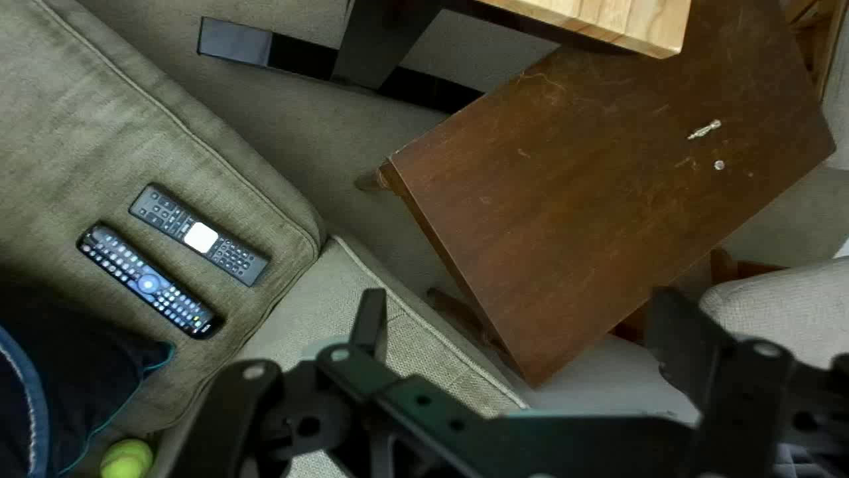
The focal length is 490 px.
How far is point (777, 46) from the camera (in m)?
0.74
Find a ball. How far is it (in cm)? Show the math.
Location: (126, 459)
Edges: (103, 458), (154, 458)
Size in pixels = 154 - 103 = 51 px
Real size ≈ 6.9 cm
Distance = focal length · real size / size in pixels = 490 · 6.9 / 51 = 66.3 cm
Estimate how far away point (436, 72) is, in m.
1.16
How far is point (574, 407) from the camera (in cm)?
67.1
